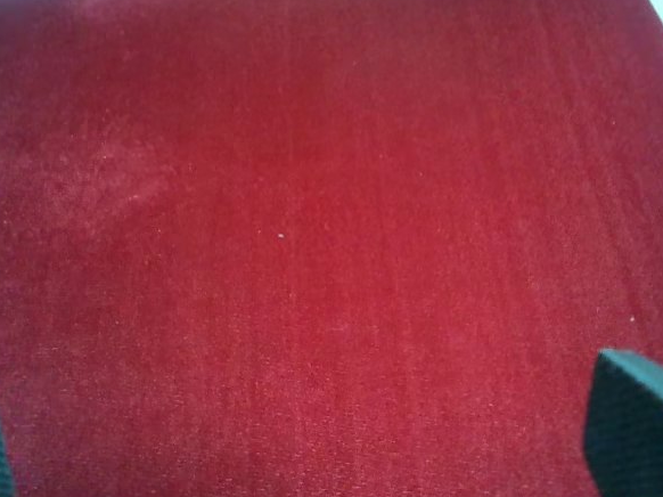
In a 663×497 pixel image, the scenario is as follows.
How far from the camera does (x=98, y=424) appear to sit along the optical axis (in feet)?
1.211

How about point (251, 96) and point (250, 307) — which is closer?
point (250, 307)

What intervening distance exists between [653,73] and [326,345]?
0.302 meters

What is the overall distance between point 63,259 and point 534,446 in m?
0.291

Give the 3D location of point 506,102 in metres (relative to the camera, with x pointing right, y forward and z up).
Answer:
(0.119, 0.481, 0.099)

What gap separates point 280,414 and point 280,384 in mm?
16

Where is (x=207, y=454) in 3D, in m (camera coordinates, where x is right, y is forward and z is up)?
(-0.063, 0.358, -0.106)

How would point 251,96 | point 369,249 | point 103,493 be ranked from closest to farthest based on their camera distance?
point 103,493, point 369,249, point 251,96

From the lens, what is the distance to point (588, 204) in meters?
0.430

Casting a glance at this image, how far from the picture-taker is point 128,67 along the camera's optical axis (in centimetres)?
52.0

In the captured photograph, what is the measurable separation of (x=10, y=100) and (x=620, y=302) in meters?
0.428

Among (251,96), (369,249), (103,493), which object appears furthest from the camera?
(251,96)

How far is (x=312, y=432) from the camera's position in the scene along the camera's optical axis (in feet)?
1.184

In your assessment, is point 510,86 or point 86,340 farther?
point 510,86

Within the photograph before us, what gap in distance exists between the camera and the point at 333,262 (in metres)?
0.417

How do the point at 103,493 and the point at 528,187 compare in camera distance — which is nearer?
the point at 103,493

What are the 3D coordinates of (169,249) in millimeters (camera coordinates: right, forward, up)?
(-99, 428, 0)

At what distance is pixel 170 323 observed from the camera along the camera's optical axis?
15.74 inches

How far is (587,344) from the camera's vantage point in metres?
0.379

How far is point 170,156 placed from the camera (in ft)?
1.543

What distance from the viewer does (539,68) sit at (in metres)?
0.497

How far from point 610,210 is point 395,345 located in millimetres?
159
